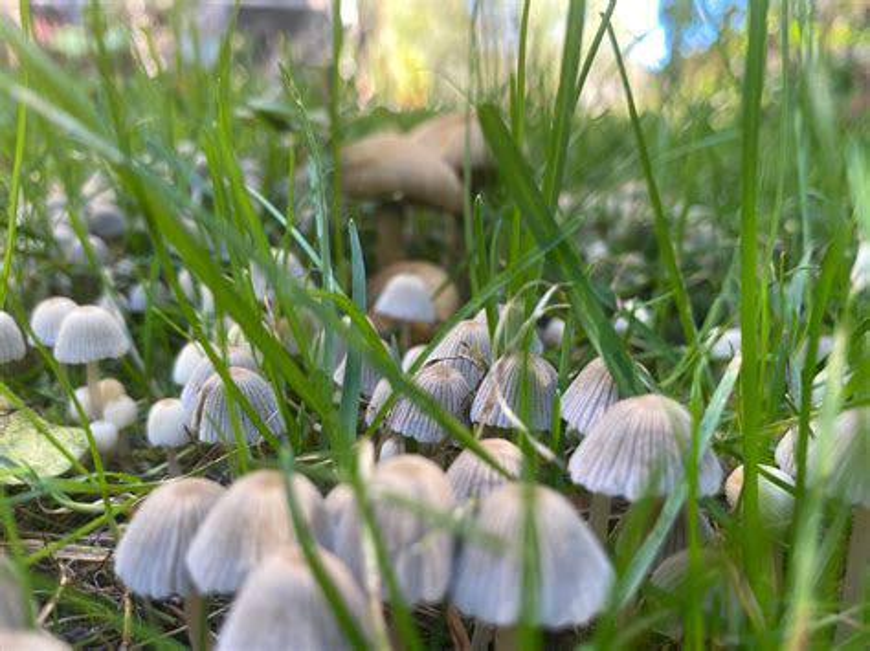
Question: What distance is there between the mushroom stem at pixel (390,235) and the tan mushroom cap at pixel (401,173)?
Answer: ~2.5 cm

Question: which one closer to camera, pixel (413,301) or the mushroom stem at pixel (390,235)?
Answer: pixel (413,301)

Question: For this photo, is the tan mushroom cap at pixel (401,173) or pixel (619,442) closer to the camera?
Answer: pixel (619,442)

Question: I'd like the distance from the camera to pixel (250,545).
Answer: ~17.6 cm

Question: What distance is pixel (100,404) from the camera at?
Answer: ~28.0 cm

